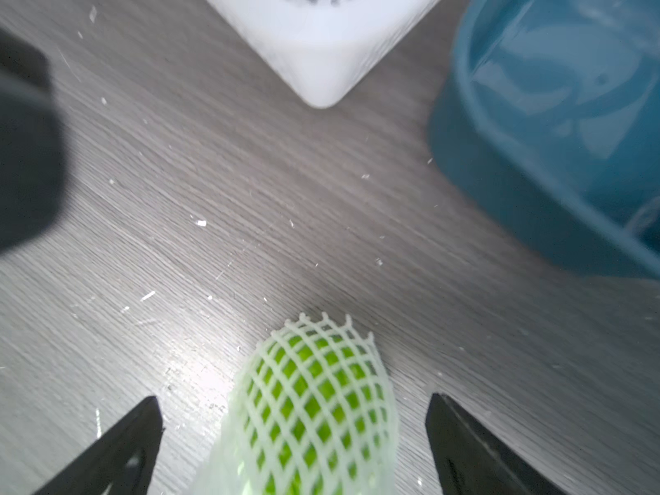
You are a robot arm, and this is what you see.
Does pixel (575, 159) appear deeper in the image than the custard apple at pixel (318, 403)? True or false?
true

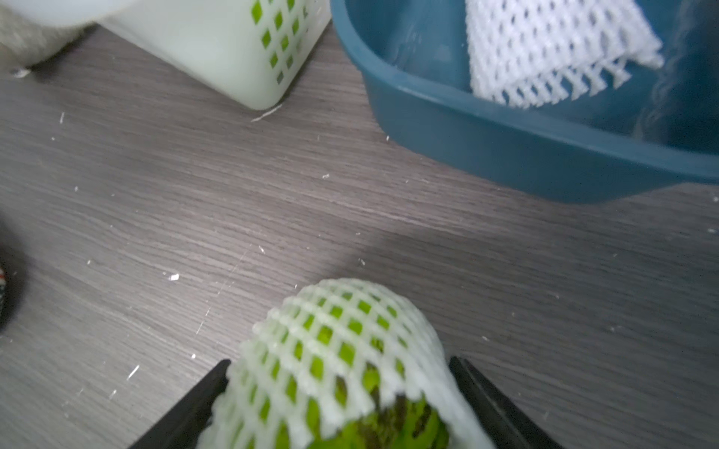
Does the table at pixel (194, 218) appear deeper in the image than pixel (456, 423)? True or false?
true

